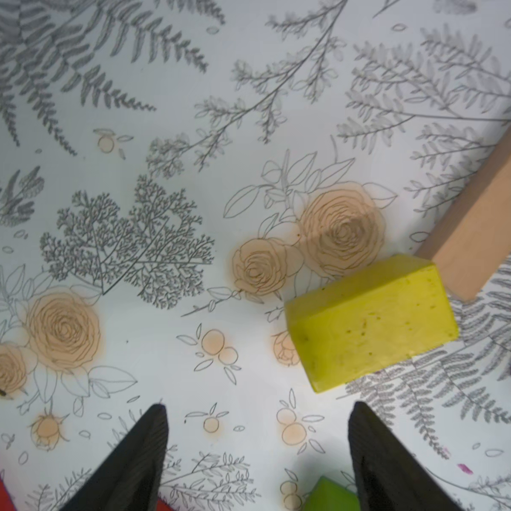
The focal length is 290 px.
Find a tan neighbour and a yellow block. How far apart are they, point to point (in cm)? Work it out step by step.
Tan neighbour: at (504, 198), depth ~ 11.6 cm
Yellow block: at (369, 320), depth ~ 11.0 cm
Difference across the image ~ 7.2 cm
Depth difference = 11.6 - 11.0 = 0.6 cm
Distance = sqrt(difference across the image**2 + depth difference**2) = sqrt(7.2**2 + 0.6**2) = 7.2 cm
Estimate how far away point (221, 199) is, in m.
0.135
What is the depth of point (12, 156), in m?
0.138
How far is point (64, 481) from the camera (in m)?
0.159
